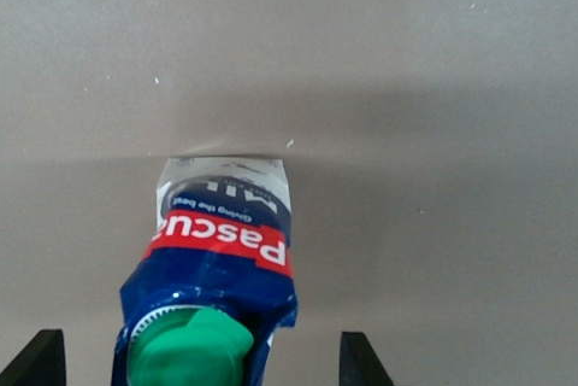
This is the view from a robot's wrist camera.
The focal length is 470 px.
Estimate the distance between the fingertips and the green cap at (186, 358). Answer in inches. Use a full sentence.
Right now, the green cap at (186, 358) is 1.6 in from the gripper tips.

